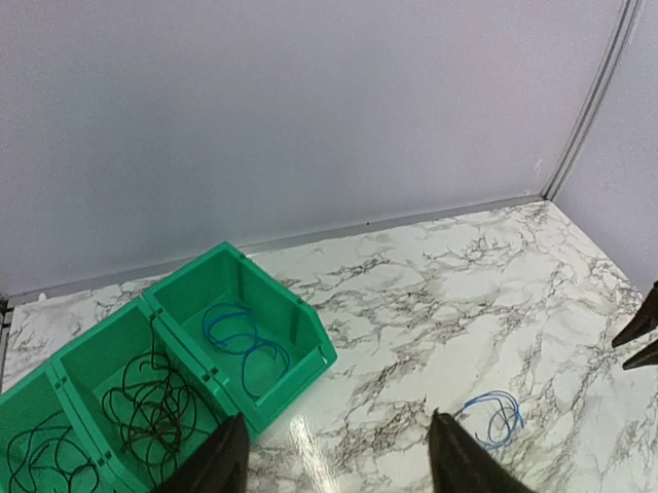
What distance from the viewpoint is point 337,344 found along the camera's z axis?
408 mm

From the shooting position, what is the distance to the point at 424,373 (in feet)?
1.278

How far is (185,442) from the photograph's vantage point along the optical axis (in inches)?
11.50

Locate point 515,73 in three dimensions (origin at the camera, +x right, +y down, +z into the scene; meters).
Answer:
(0.305, -0.306, 0.480)

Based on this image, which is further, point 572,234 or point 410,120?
point 572,234

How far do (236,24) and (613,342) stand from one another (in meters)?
0.529

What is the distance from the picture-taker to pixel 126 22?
24.5 cm

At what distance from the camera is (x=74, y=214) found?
0.358m

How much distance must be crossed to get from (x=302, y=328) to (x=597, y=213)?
0.761m

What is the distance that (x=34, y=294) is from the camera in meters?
0.390

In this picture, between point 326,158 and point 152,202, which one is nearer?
point 152,202

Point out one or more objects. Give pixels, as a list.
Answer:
- green bins [308, 354]
- thin blue cable [494, 419]

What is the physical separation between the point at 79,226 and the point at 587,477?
72.7 centimetres

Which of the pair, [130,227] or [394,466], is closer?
[394,466]

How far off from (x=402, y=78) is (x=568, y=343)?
18.13 inches

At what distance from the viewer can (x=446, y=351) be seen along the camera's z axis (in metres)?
0.416

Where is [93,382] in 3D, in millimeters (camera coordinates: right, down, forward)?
(-266, 142, 299)

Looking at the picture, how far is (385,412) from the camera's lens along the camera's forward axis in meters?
0.350
